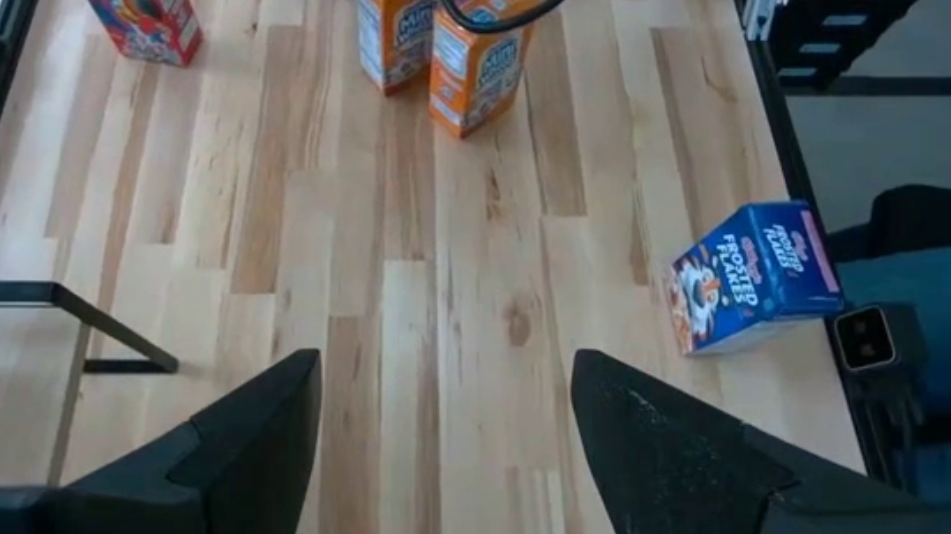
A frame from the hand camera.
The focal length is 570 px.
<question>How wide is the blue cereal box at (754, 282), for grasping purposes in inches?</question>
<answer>approximately 3.1 inches</answer>
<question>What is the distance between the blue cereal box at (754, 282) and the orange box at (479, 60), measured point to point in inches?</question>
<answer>approximately 9.9 inches</answer>
